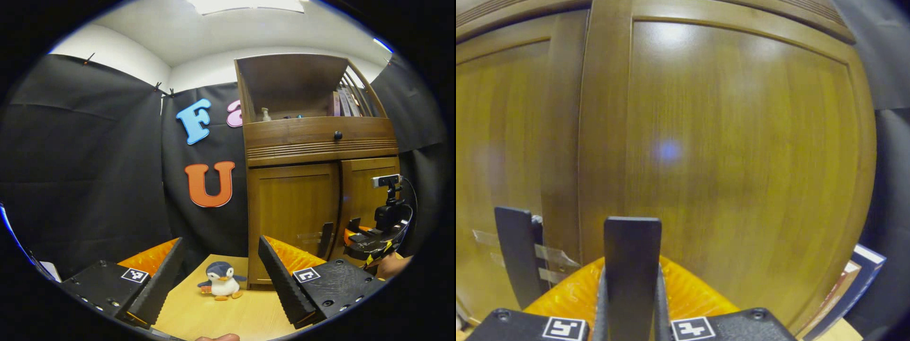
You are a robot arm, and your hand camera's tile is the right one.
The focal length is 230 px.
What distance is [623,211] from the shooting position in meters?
0.140

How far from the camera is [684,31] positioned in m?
0.135

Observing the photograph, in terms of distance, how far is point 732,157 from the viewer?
5.99 inches

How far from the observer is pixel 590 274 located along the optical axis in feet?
0.335

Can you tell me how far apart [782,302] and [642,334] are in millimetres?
162

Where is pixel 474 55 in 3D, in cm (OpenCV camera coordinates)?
(-18.1, -12.7, 10.9)

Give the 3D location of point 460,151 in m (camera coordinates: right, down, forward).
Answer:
(-0.190, -0.021, 0.120)

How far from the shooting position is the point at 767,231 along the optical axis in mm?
166

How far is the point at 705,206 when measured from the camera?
0.507 ft

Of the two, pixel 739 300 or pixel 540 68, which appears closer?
pixel 540 68

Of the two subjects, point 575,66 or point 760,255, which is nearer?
point 575,66

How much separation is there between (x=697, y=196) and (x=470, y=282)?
0.919ft

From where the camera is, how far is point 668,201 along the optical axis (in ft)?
0.492

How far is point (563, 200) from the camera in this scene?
132 millimetres

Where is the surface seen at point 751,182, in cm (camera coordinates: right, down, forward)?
(5.0, 1.0, 15.7)

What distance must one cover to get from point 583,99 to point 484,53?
125 millimetres

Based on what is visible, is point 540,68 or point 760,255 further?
point 760,255

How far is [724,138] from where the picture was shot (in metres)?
0.150

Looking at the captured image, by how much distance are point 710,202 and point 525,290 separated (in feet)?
0.531

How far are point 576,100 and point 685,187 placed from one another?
99mm

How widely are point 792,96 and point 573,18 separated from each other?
0.605 feet
